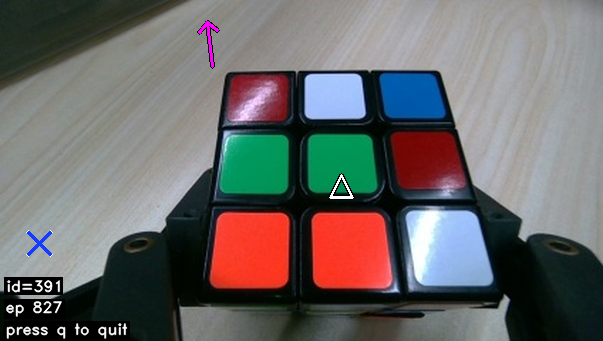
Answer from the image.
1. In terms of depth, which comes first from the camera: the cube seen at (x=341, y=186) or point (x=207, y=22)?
the cube seen at (x=341, y=186)
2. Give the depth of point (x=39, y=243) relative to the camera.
11.7 cm
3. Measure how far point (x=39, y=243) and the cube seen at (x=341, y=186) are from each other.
12.5 cm
